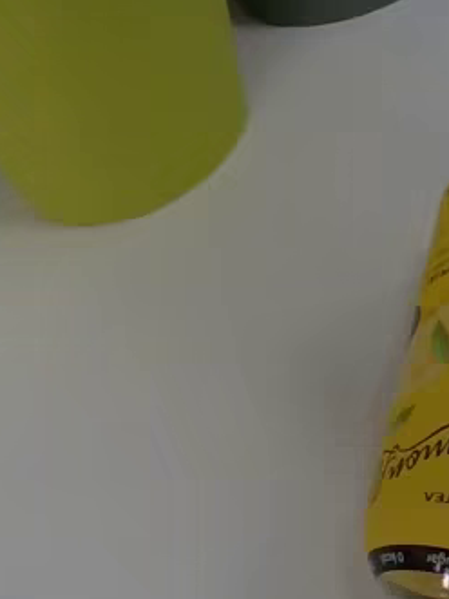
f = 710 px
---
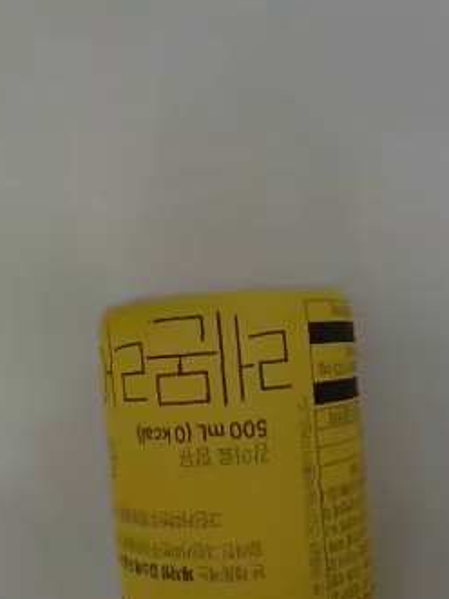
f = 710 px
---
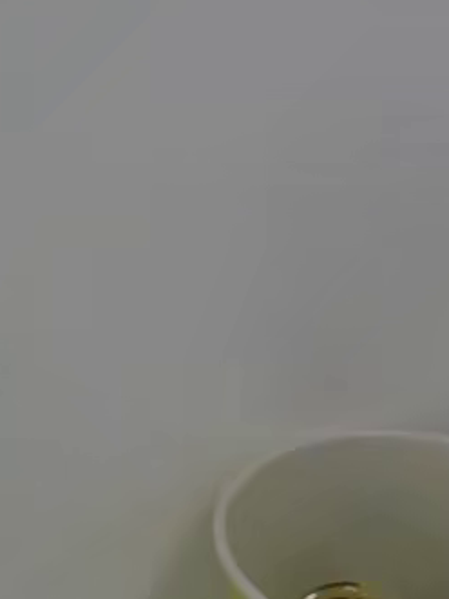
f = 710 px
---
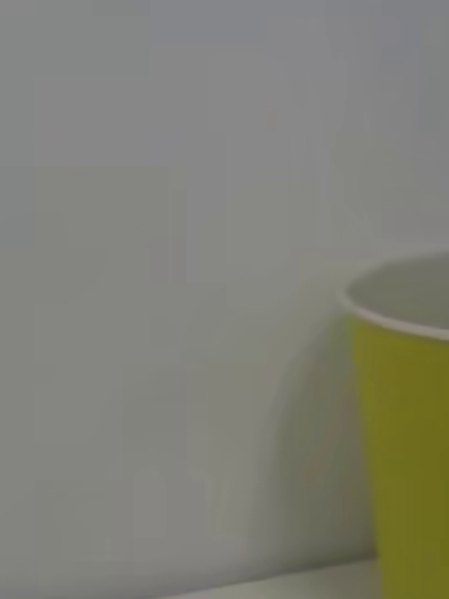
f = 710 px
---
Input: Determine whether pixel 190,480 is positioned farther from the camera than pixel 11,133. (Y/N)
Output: Y
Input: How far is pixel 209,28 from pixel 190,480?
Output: Estimated: 29.4 cm.
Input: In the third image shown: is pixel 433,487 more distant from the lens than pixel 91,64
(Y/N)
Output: Y
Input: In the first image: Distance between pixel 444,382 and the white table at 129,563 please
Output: Best guess: 14.6 cm.
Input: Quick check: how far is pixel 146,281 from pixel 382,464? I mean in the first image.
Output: I'd say 20.1 cm.
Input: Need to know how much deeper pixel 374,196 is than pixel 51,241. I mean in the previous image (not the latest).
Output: Something like 5.4 cm.
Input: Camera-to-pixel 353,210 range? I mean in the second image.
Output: Roughly 20.3 cm.
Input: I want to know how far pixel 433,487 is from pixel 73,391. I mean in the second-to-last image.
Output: Looks like 23.3 cm.
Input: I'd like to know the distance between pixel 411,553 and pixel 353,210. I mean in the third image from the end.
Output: The distance is about 9.7 cm.
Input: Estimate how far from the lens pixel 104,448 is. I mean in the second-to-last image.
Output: Pixel 104,448 sits about 39.3 cm away.
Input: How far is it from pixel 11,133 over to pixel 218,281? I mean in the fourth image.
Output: roughly 15.2 cm
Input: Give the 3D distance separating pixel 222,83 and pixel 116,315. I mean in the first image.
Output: approx 14.6 cm
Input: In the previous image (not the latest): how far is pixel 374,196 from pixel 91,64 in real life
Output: About 16.9 cm apart.
